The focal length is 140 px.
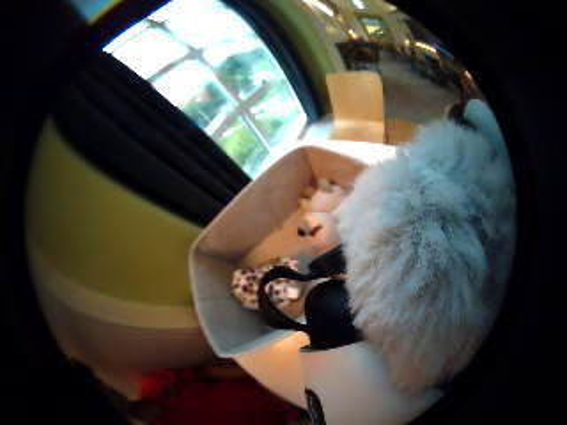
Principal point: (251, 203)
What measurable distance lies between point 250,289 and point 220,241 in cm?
14.3

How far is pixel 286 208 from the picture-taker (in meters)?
0.378

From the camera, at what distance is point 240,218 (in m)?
0.342

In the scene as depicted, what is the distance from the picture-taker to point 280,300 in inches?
9.74

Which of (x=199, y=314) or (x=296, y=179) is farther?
(x=296, y=179)

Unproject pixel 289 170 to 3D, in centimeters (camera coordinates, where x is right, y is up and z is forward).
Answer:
(9.3, 8.0, 32.4)

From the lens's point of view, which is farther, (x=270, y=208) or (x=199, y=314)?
(x=270, y=208)

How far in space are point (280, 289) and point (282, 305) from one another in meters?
0.037

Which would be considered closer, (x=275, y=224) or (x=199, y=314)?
(x=199, y=314)

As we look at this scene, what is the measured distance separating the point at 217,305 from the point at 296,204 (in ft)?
1.080

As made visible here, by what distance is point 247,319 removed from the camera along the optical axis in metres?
0.253

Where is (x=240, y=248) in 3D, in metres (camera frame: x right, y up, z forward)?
(-0.034, -0.133, 0.389)

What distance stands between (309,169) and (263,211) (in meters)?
0.166

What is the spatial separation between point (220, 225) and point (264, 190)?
138 millimetres

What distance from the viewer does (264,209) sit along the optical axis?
1.168 ft

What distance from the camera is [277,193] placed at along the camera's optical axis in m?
0.345

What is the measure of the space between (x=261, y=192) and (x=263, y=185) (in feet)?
0.059

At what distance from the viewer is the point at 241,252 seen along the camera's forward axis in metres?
0.398

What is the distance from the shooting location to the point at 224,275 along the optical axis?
0.341 meters

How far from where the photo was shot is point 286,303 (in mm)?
243

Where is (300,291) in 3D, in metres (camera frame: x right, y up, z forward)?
(0.101, -0.184, 0.246)
